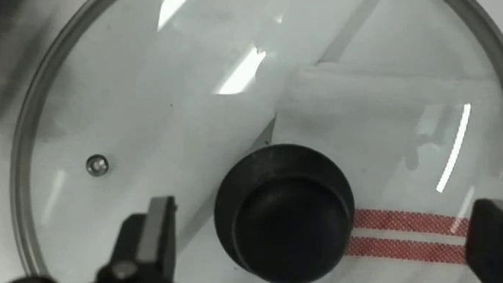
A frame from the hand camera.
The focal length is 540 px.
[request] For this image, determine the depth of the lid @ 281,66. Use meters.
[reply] 0.253 meters
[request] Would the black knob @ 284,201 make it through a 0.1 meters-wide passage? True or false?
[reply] true
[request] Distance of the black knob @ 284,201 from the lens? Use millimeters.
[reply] 202 millimeters
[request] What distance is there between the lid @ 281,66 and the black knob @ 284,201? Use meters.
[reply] 0.079 meters
